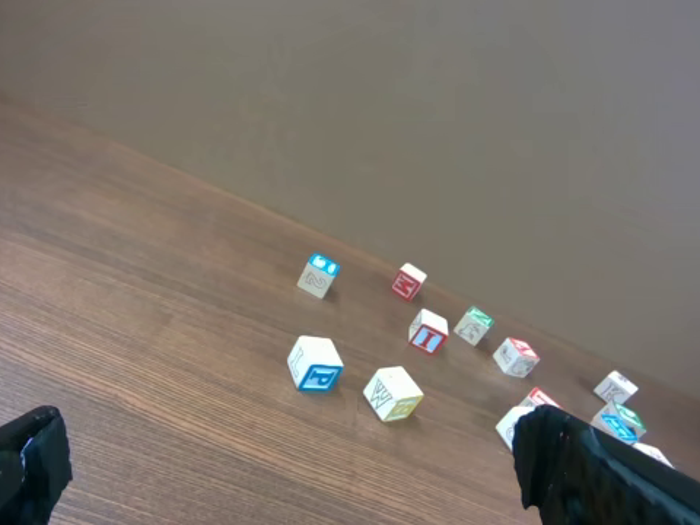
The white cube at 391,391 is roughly 37 mm across.
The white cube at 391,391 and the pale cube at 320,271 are 155 mm apart.
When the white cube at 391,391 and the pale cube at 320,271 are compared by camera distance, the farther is the pale cube.
